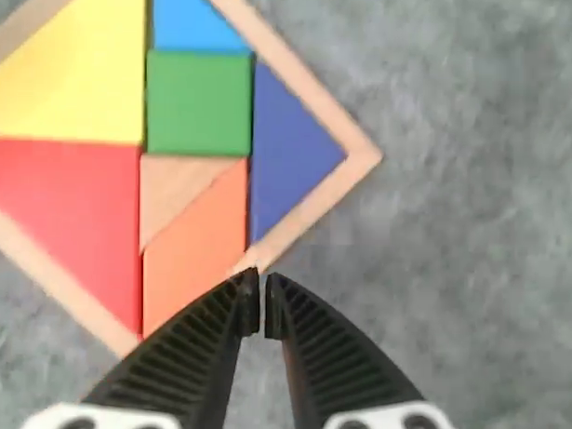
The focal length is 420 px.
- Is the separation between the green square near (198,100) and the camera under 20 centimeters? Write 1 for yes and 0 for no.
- 1
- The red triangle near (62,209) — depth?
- 14.6 centimeters from the camera.
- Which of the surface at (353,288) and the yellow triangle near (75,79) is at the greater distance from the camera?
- The farther one is the surface at (353,288).
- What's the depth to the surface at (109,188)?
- Depth: 14.6 centimeters.
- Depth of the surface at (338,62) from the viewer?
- About 16.5 centimeters from the camera.
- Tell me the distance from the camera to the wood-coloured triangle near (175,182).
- Maybe 14.8 centimeters.
